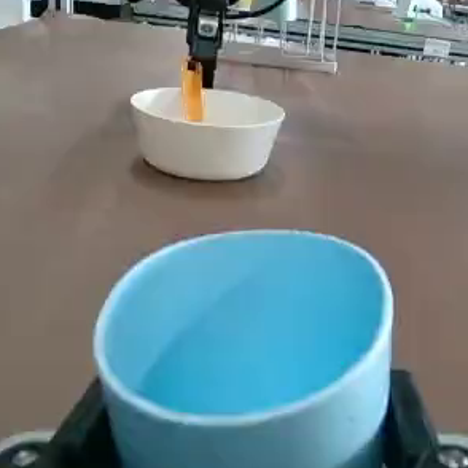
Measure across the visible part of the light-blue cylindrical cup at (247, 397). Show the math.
Actual size ≈ 5.3 cm
Opposite edges: (105, 397), (387, 397)
Size in the image = 387 − 105 = 282 px
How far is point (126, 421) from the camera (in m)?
0.109
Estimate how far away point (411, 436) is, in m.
0.114
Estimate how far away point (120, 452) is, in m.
0.117
